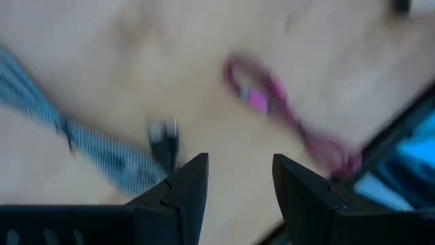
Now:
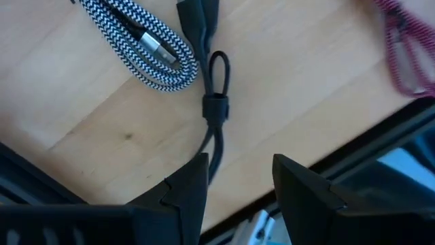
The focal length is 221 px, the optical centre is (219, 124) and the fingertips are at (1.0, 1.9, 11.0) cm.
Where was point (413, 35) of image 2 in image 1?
[312, 141]
